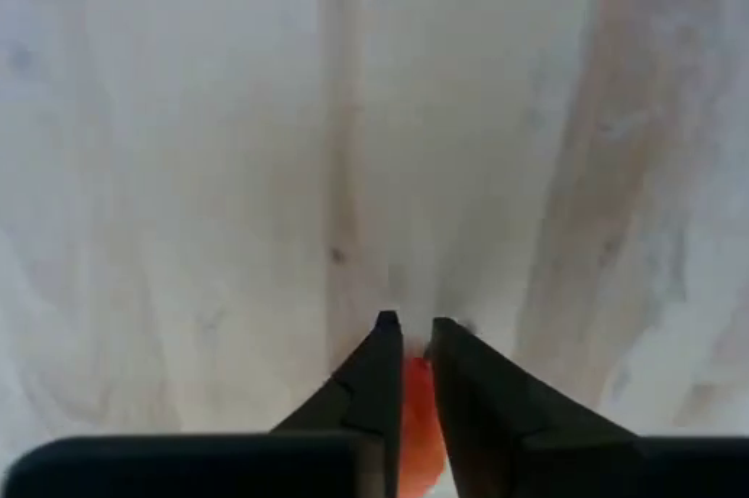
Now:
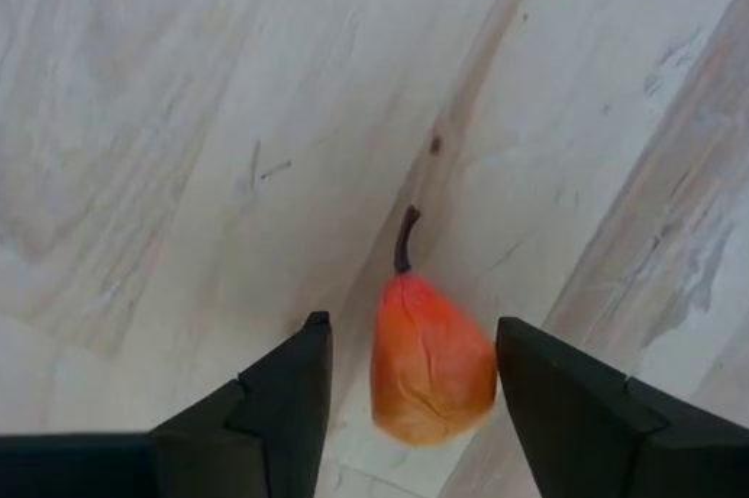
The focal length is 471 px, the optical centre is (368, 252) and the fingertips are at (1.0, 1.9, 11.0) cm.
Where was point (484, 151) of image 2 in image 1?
[383, 245]
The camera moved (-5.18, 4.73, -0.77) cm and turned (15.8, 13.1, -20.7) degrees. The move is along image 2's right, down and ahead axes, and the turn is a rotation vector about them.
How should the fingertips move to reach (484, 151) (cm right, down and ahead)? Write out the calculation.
Match in image 1: (383, 245)
Lens distortion: small
Without the rotation = (383, 245) rotated by (-15.8, -13.1, 20.7) degrees = (252, 363)
Disparity in x = 252 − 484 = -232 px
Pixels from centre = 252 − 368 = -116 px
Depth = (focal length × move right − pixels from centre × move ahead) ÷ disparity = (471 × (-5.18) − (-116) × (-0.77)) ÷ (-232) = (-2439.78 − 89.32) ÷ (-232) = -2529.1 ÷ (-232) = 10.9 cm
Right of the camera = (x − centre x) × depth ÷ focal length = (484 − 368) × 10.9 ÷ 471 = 2.7 cm
Down from the camera = (y − centre y) × depth ÷ focal length = (151 − 252) × 10.9 ÷ 471 = -2.3 cm
Offset = (right, down, depth) − fingertips = (2.7, -2.3, 10.9) − (1.0, 1.9, 11.0) = (1.7, -4.2, -0.1) cm
Between the fingers? no
